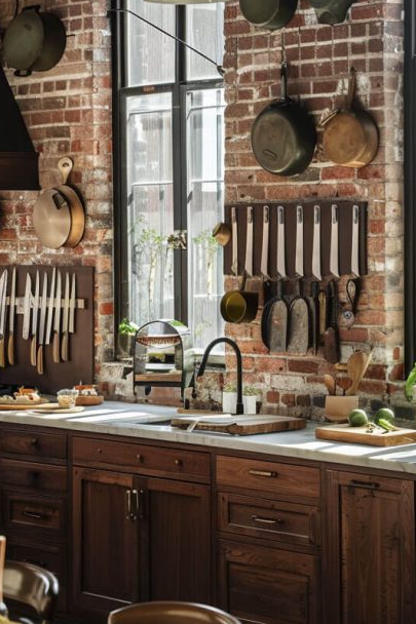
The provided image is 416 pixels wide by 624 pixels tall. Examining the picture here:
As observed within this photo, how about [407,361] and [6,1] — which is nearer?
[407,361]

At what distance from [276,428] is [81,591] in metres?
1.25

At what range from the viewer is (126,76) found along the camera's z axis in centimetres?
713

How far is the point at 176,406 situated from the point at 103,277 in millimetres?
827

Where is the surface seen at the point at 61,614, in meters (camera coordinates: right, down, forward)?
(-0.67, 1.38, 6.47)

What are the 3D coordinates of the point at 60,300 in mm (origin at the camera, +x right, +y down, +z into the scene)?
(-760, -61, 7257)

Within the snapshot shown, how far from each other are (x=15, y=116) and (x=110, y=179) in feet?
2.18

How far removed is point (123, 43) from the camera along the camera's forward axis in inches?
281

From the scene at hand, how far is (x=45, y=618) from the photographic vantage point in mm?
3457

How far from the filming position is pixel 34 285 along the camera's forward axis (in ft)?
24.3

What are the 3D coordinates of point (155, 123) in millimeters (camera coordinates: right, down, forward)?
(-261, -939, 7002)

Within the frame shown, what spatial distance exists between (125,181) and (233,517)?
220 cm

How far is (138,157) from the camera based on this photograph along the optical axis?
709 centimetres

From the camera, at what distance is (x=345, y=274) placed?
5887 mm

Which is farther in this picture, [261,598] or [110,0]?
[110,0]

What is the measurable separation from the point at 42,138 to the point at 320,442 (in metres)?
2.72

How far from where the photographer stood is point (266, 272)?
6189 mm

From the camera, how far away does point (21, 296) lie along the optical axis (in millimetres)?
7488

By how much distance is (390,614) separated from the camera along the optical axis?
5.04 metres

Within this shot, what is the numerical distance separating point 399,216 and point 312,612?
1659 mm

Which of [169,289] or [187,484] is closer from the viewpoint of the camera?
[187,484]
